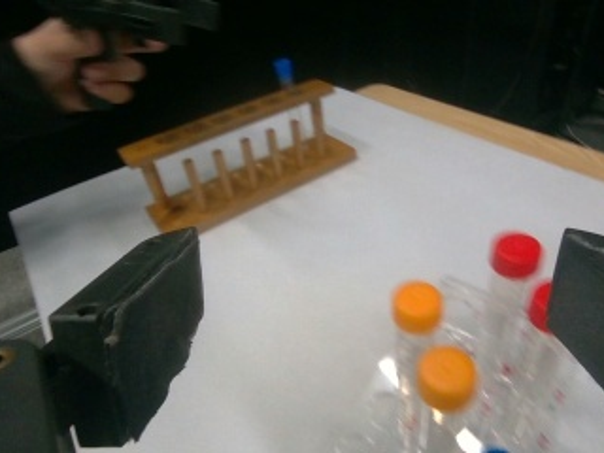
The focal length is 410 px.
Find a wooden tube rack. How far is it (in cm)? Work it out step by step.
Location: (216, 199)
Edge pixels: (152, 193), (324, 128)
Size in the image = √((324 - 152)² + (193 - 128)²) = 184 px
True size ≈ 19.8 cm
Depth = focal length · true size / size in the image = 410 · 19.8 / 184 = 44.1 cm
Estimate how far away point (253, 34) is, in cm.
120.7
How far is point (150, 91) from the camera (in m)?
1.115
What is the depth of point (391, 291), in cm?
33.3
